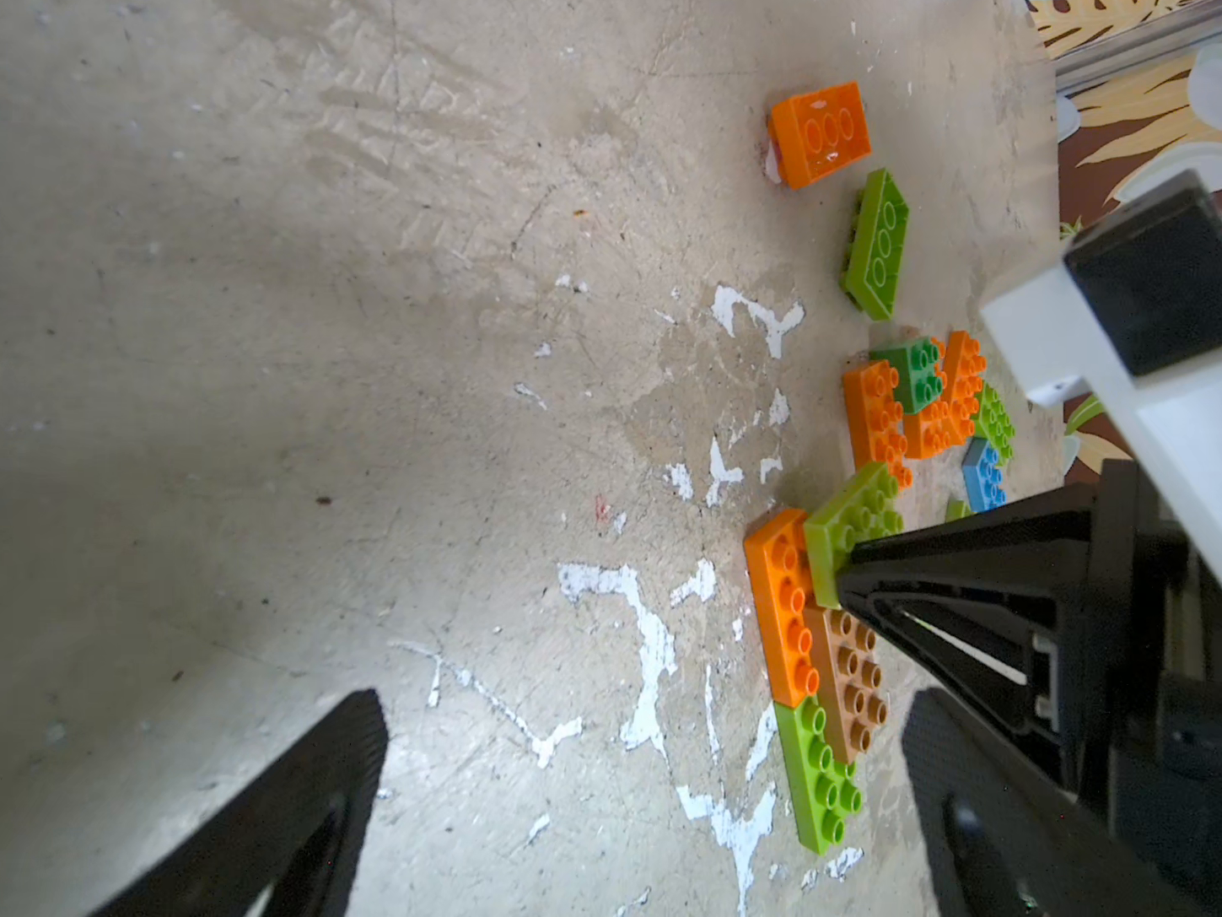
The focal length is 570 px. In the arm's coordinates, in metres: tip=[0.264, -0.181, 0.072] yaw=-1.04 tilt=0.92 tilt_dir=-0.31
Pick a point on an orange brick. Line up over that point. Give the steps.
Orange brick: at (775, 549)
Going straight down, the gripper lands at: (477, 639)
Offset right in the image ≈ 0.111 m
Offset up in the image ≈ 0.009 m
Image right, in the arm's axes = (cos(yaw), sin(yaw)) = (cos(-1.04), sin(-1.04)) = (0.506, -0.862)
Image up, in the arm's axes = (-sin(yaw), cos(yaw)) = (0.862, 0.506)
Move = offset right × image right + offset up × image up = 0.111 × (0.506, -0.862) + 0.009 × (0.862, 0.506) = (0.064, -0.091) m
Target = tip + move = (0.264, -0.181) + (0.064, -0.091) = (0.328, -0.272) m
Length of the move = √(0.064² + (-0.091)²) = 0.111 m
Lined up to begin with (within 0.02 m)? 0.111 ≥ 0.02, so no
